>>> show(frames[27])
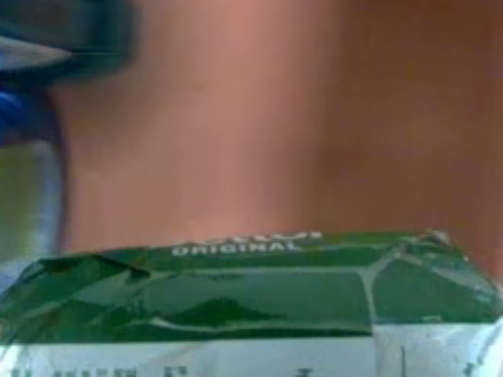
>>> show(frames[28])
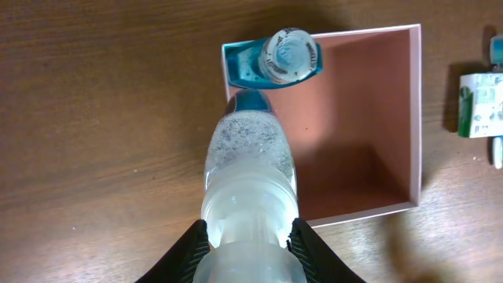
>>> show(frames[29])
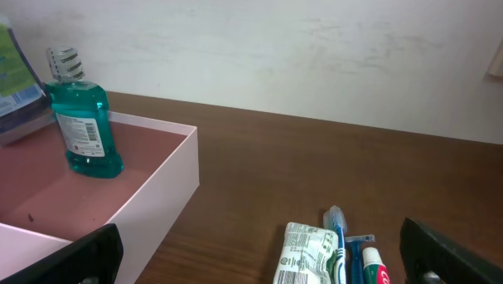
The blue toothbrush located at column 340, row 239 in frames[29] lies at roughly 11.5 inches from the camera.
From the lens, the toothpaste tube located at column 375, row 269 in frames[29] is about 10.2 inches away.
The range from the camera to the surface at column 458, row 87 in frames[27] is 8.9 inches.
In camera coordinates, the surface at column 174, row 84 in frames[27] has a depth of 9.5 inches.
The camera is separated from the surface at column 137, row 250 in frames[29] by 9.5 inches.
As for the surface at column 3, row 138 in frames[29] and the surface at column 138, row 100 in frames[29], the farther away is the surface at column 138, row 100 in frames[29].
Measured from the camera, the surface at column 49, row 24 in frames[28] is 11.4 inches away.
